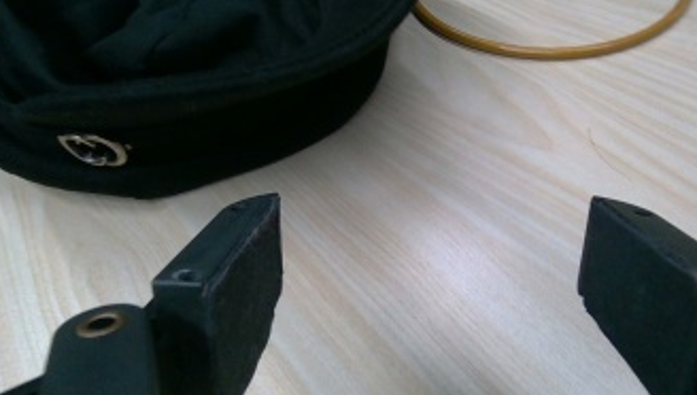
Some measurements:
the surface at (521, 393) z distance from camera:
0.133 meters.
the small metal emblem located at (96, 147) range from camera:
0.191 meters.
depth to the surface at (49, 268):
0.194 meters.
the surface at (470, 217) observed depth:
0.172 meters.
